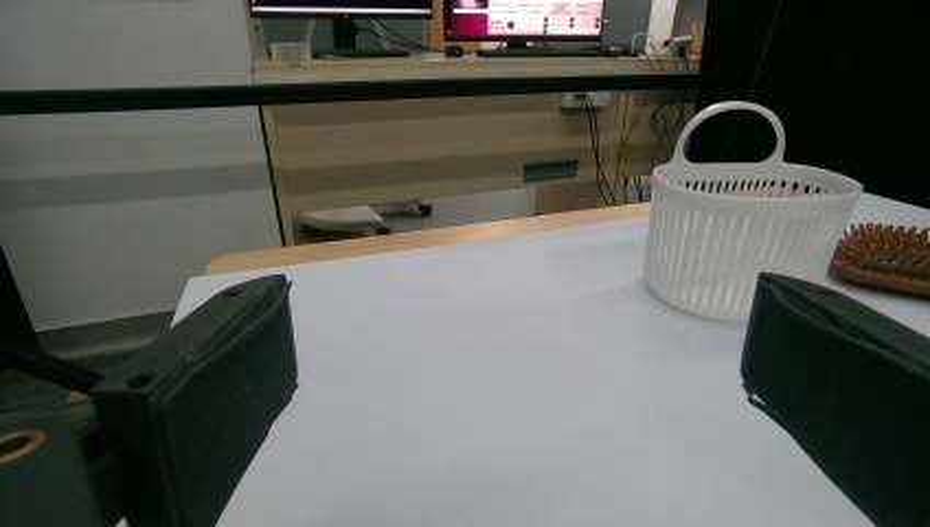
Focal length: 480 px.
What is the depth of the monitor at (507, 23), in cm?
184.1
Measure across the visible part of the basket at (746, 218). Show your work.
Physical span ≈ 13.8 cm
Edges: (660, 165), (821, 280)
Apparent span = √((821 − 660)² + (280 − 165)²) = 198 px
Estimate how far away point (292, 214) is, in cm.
144.8
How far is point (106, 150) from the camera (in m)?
1.20
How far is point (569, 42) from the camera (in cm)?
180.4
